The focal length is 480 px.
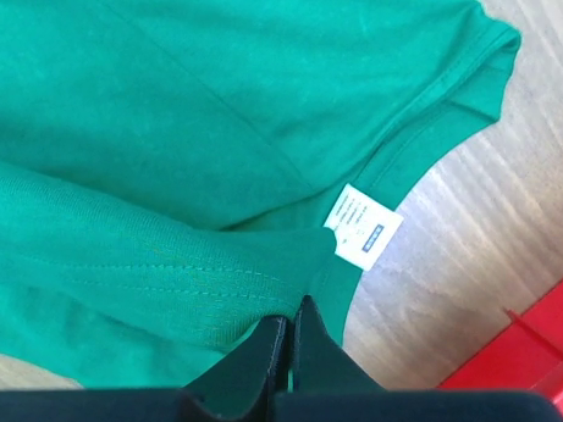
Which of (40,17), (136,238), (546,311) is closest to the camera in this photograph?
(136,238)

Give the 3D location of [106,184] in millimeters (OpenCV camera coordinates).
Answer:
(-77, -11, 219)

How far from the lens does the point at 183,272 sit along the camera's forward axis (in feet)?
0.509

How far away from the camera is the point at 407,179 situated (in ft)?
0.748

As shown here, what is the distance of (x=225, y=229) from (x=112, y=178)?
0.178 ft

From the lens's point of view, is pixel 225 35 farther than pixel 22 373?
No

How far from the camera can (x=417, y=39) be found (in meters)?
0.211

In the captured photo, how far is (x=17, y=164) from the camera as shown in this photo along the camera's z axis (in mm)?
217

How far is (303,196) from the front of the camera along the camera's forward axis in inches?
8.77

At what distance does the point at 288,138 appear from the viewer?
214mm

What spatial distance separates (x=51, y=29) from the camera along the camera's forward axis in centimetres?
20.2

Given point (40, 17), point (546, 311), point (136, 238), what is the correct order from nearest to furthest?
point (136, 238)
point (40, 17)
point (546, 311)

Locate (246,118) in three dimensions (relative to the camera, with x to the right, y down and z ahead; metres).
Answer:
(-0.015, -0.040, 0.213)

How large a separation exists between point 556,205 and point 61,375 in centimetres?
26.3

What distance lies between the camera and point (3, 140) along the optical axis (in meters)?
0.215

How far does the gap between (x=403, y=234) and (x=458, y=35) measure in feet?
0.307

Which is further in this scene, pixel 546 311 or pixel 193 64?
pixel 546 311

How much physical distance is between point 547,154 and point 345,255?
114 millimetres

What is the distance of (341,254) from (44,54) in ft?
0.499

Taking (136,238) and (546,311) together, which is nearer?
(136,238)

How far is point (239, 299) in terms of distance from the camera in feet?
0.482

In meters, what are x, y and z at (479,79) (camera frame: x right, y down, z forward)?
(0.089, -0.059, 0.213)

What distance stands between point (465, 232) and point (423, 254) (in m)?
0.024
